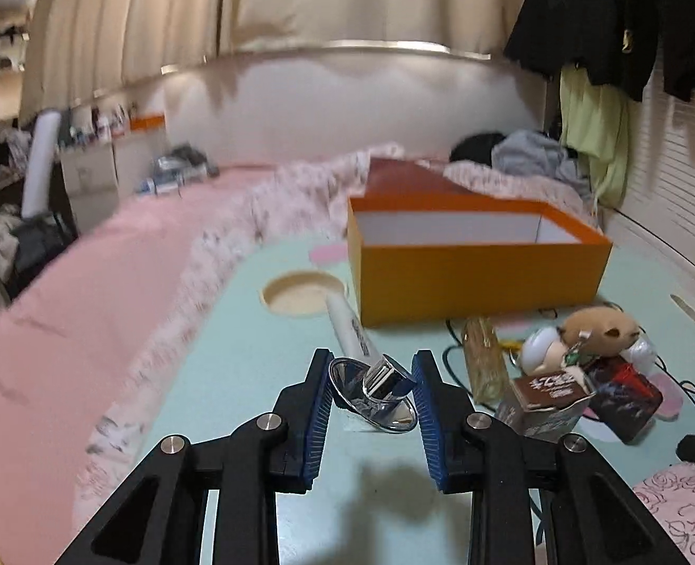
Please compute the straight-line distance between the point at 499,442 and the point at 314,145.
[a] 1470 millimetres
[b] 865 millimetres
a
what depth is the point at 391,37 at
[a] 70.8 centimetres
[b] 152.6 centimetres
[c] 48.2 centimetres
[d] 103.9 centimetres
d
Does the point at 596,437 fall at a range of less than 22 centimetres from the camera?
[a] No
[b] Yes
b
